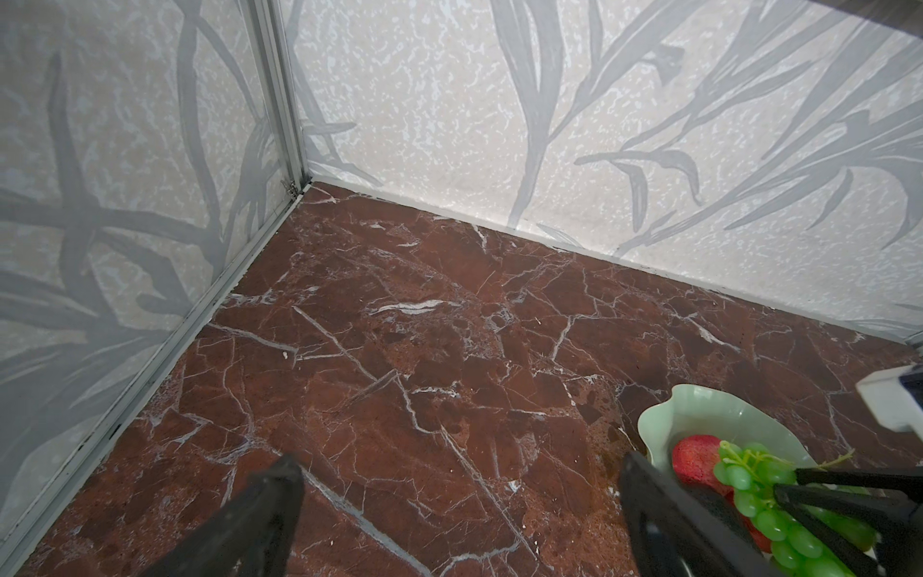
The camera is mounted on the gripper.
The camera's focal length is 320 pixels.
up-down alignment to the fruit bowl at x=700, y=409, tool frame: down by 20 cm
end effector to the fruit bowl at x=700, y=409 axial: 21 cm
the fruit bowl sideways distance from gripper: right by 28 cm
